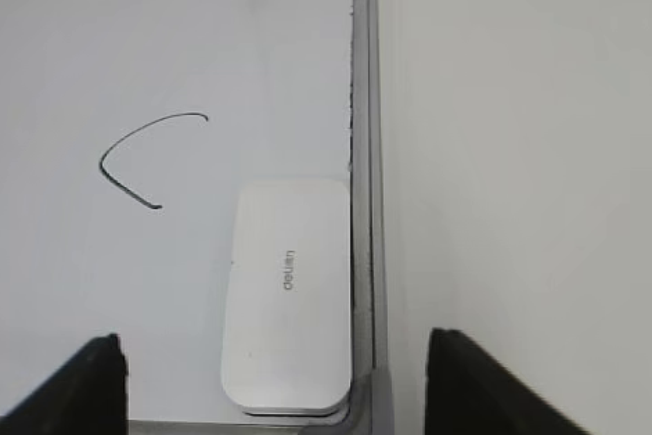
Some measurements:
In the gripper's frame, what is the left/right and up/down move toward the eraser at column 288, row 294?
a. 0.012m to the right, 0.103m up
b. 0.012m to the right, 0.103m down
b
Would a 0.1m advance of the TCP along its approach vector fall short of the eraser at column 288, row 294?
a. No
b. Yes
b
